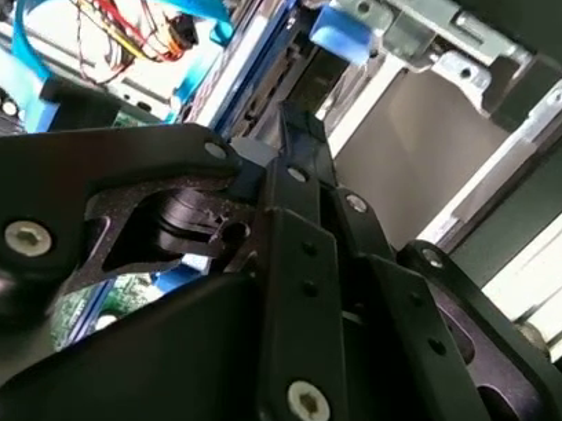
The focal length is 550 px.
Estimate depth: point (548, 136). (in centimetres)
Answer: around 15.6 cm
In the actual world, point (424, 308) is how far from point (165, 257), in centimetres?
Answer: around 5.1 cm
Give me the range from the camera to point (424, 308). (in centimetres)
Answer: around 9.5 cm
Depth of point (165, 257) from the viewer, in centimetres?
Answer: around 11.0 cm
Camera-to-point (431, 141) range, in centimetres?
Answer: around 24.1 cm
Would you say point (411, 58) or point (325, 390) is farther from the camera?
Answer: point (411, 58)
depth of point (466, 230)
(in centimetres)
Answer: around 17.2 cm
